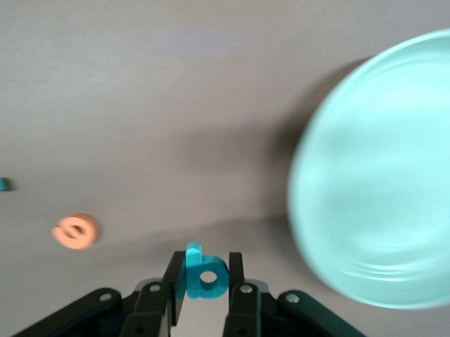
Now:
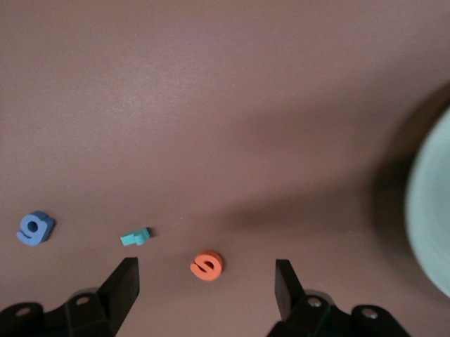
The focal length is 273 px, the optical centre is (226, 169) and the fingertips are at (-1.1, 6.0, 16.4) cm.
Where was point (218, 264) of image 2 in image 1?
[92, 230]
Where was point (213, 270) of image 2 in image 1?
[83, 237]
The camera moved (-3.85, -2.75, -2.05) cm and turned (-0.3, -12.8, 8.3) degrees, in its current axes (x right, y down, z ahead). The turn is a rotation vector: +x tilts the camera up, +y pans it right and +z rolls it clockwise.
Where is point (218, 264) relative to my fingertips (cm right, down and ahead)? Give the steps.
Match in image 1: (92, 230)
Lens distortion: small
Corrected for the turn = (92, 230) rotated by (0.3, 12.8, -8.3) degrees = (170, 237)
Parallax in x = 170 - 218 = -48 px
Pixels from centre = 170 - 226 = -56 px
Depth = (focal length * move right - pixels from centre * move ahead) / parallax = (273 * (-3.85) - (-56) * (-2.05)) / (-48) = (-1051.05 - 114.8) / (-48) = -1165.85 / (-48) = 24.3 cm
Right of the camera = (x - centre x) * depth / focal length = (218 - 226) * 24.3 / 273 = -0.7 cm
Down from the camera = (y - centre y) * depth / focal length = (264 - 169) * 24.3 / 273 = 8.5 cm
Offset = (right, down, depth) - fingertips = (-0.7, 8.5, 24.3) - (-1.1, 6.0, 16.4) = (0.4, 2.5, 7.9) cm
Between the fingers? no
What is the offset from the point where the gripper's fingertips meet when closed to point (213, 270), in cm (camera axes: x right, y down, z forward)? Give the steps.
Match in image 1: (83, 237)
Lens distortion: small
Corrected for the turn = (83, 237) rotated by (0.3, 12.8, -8.3) degrees = (163, 244)
Parallax in x = 163 - 213 = -50 px
Pixels from centre = 163 - 226 = -63 px
Depth = (focal length * move right - pixels from centre * move ahead) / parallax = (273 * (-3.85) - (-63) * (-2.05)) / (-50) = (-1051.05 - 129.15) / (-50) = -1180.2 / (-50) = 23.6 cm
Right of the camera = (x - centre x) * depth / focal length = (213 - 226) * 23.6 / 273 = -1.1 cm
Down from the camera = (y - centre y) * depth / focal length = (270 - 169) * 23.6 / 273 = 8.7 cm
Offset = (right, down, depth) - fingertips = (-1.1, 8.7, 23.6) - (-1.1, 6.0, 16.4) = (0.0, 2.7, 7.2) cm
Between the fingers? no
